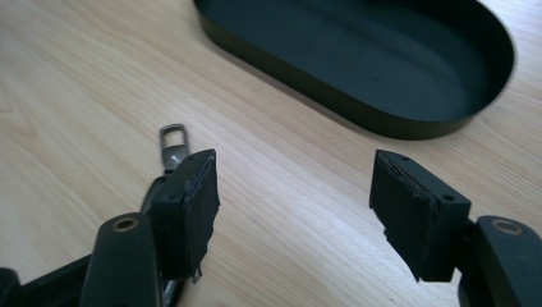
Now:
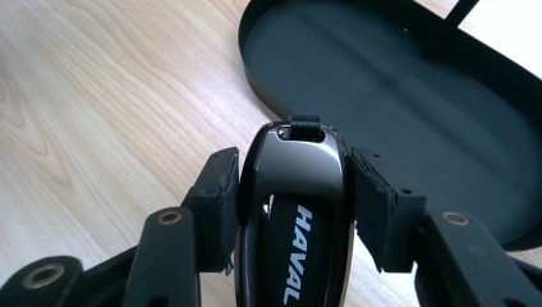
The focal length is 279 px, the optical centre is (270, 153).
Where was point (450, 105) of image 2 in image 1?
[388, 29]
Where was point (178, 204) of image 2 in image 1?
[141, 136]
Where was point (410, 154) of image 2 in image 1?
[358, 70]
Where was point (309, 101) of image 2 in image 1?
[261, 41]
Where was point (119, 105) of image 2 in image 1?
[83, 64]
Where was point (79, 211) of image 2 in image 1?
[44, 155]
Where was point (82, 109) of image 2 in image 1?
[47, 71]
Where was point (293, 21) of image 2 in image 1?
out of view
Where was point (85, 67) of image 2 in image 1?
[50, 38]
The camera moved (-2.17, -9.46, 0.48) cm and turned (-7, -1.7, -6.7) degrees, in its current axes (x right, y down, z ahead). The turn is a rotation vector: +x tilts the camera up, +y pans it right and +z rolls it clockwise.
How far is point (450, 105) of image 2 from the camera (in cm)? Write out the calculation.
Same point in image 1: (388, 29)
Lens distortion: small
Without the rotation = (388, 29) rotated by (7, 1.7, 6.7) degrees = (423, 0)
Shift in y = 0 - 105 = -105 px
Pixels from centre = 0 - 153 = -153 px
Depth = (focal length * move down - pixels from centre * move ahead) / shift = (279 * (-9.46) - (-153) * 0.48) / (-105) = (-2639.34 - (-73.44)) / (-105) = -2565.9 / (-105) = 24.4 cm
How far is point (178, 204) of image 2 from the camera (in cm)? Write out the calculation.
Same point in image 1: (141, 136)
Lens distortion: small
Without the rotation = (141, 136) rotated by (7, 1.7, 6.7) degrees = (154, 87)
Shift in y = 87 - 204 = -117 px
Pixels from centre = 87 - 153 = -66 px
Depth = (focal length * move down - pixels from centre * move ahead) / shift = (279 * (-9.46) - (-66) * 0.48) / (-117) = (-2639.34 - (-31.68)) / (-117) = -2607.66 / (-117) = 22.3 cm
